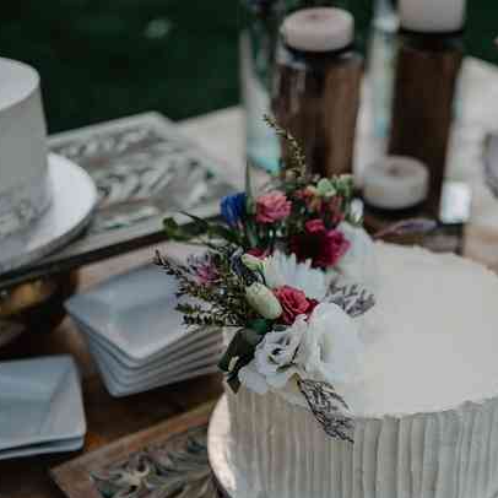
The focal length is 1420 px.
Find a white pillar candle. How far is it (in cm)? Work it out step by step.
Position in the image: (318, 30)
Edges: (282, 31), (352, 28)
Apparent span = sqrt((352 - 282)^2 + (31 - 28)^2) = 70 px
Actual span ≈ 6.9 cm
Distance = focal length * actual span / apparent span = 1420 * 6.9 / 70 = 140.0 cm
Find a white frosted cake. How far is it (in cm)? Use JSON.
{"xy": [404, 409], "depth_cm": 105.7}
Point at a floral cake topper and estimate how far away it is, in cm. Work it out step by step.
Position in the image: (282, 287)
Edges: (270, 120), (329, 434)
Apparent span = sqrt((329 - 270)^2 + (434 - 120)^2) = 319 px
Actual span ≈ 24.3 cm
Distance = focal length * actual span / apparent span = 1420 * 24.3 / 319 = 108.2 cm
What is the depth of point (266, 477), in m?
1.15
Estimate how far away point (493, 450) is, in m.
1.12
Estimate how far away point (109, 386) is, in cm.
130.5
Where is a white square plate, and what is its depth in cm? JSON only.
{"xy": [5, 406], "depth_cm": 128.3}
